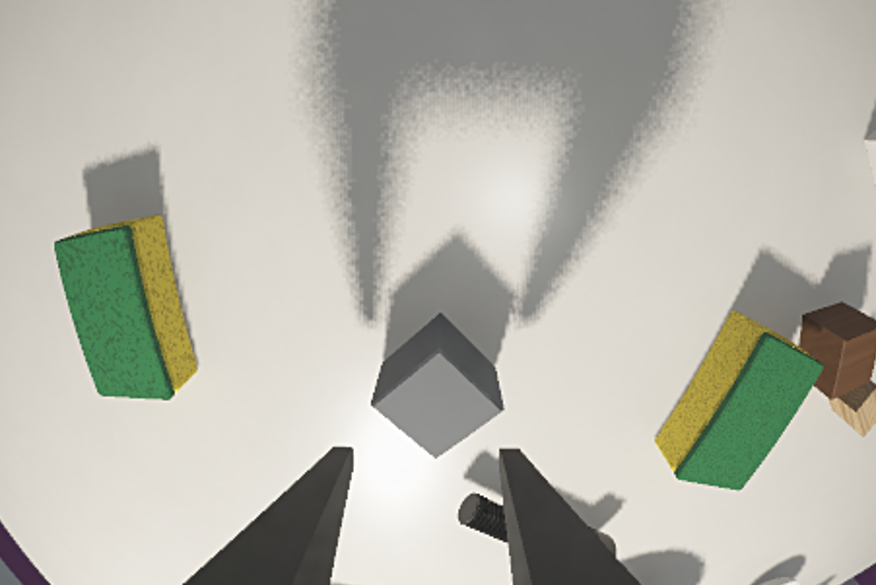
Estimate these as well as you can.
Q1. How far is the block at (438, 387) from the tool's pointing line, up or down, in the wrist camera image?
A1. 30 mm up.

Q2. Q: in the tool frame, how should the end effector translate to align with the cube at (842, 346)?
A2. 222 mm right and 38 mm up.

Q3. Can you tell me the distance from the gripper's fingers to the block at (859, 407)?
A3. 270 mm.

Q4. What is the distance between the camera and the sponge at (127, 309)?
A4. 163 mm.

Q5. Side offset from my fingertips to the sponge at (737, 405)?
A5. 152 mm right.

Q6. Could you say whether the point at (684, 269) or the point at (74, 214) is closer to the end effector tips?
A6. The point at (684, 269).

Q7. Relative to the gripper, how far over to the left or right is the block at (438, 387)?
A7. 6 mm right.

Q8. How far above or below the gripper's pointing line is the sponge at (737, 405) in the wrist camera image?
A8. 9 mm up.

